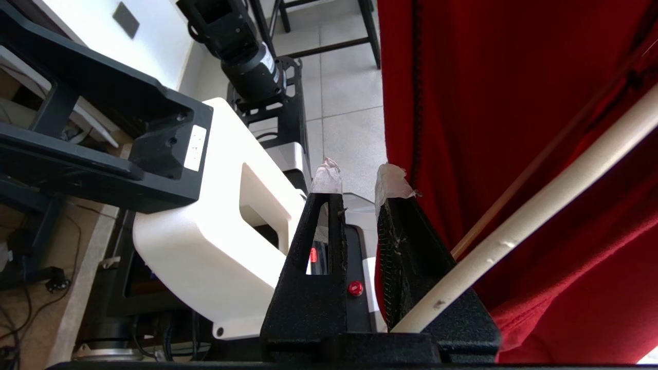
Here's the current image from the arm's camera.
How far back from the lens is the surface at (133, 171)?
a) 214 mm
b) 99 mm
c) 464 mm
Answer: a
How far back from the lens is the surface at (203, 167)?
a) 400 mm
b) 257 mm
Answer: b
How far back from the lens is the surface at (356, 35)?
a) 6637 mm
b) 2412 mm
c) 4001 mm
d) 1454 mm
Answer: d
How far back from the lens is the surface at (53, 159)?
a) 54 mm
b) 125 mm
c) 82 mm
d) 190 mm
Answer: d
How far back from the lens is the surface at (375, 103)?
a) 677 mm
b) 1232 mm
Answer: b
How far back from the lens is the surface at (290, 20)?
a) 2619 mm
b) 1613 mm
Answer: b
